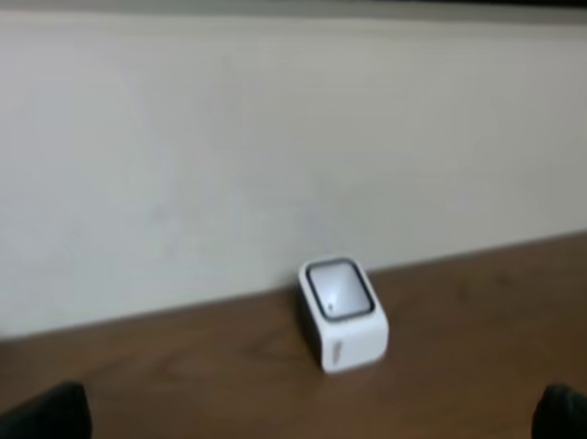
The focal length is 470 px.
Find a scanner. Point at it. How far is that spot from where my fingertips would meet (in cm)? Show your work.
Where the fingertips would meet: pixel (304, 408), depth: about 9.5 cm
Scanner: pixel (343, 316), depth: about 56.3 cm
Ahead = object depth - fingertip depth = 56.3 - 9.5 = 46.8 cm
Right of the fingertips: about 4.2 cm
Down from the fingertips: about 5.6 cm
Distance = sqrt(ahead^2 + right^2 + down^2) = sqrt(46.8^2 + 4.2^2 + 5.6^2) = 47.3 cm
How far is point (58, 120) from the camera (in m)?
0.454
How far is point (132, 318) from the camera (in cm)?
61.9
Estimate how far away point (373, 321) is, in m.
0.555
